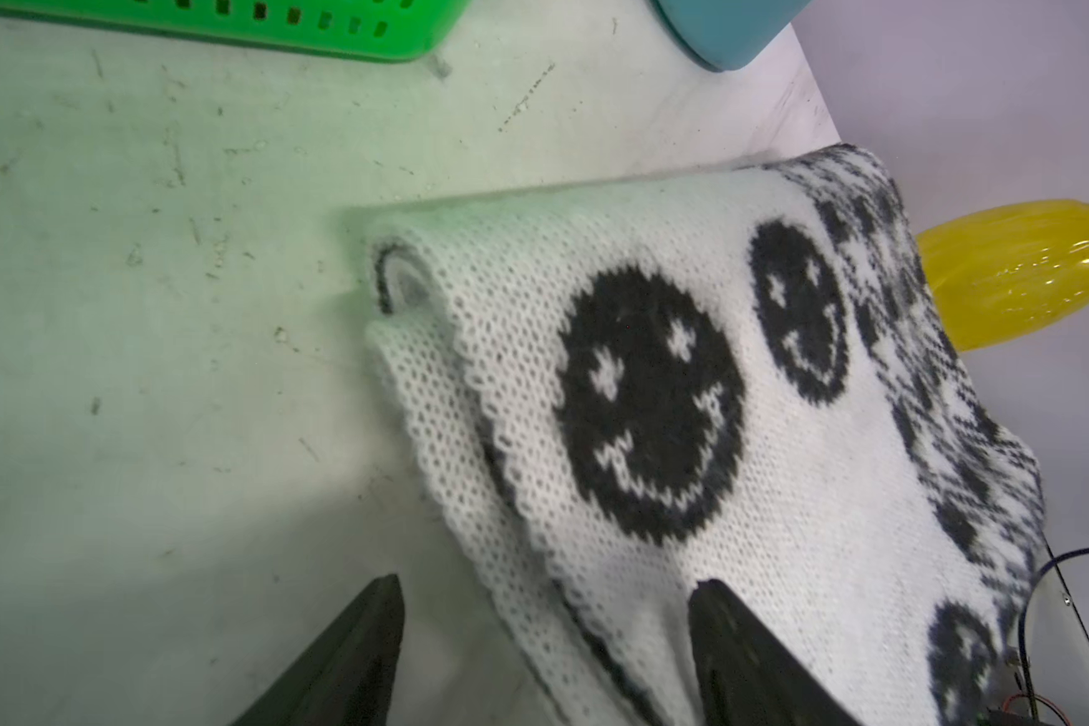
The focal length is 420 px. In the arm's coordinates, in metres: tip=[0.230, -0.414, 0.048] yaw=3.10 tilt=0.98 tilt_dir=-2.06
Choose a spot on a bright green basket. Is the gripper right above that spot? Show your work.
Bright green basket: at (390, 28)
Spot straight below the gripper: (557, 601)
Offset right in the picture ≈ -0.055 m
Offset up in the picture ≈ 0.147 m
Picture right, in the arm's axes = (cos(yaw), sin(yaw)) = (cos(3.10), sin(3.10)) = (-0.999, 0.042)
Picture up, in the arm's axes = (-sin(yaw), cos(yaw)) = (-0.042, -0.999)
Move = offset right × picture right + offset up × picture up = -0.055 × (-0.999, 0.042) + 0.147 × (-0.042, -0.999) = (0.049, -0.149) m
Target = tip + move = (0.230, -0.414) + (0.049, -0.149) = (0.279, -0.563) m
Length of the move = √(0.049² + (-0.149)²) = 0.157 m
Lined up (within 0.02 m)? 0.157 ≥ 0.02, so no
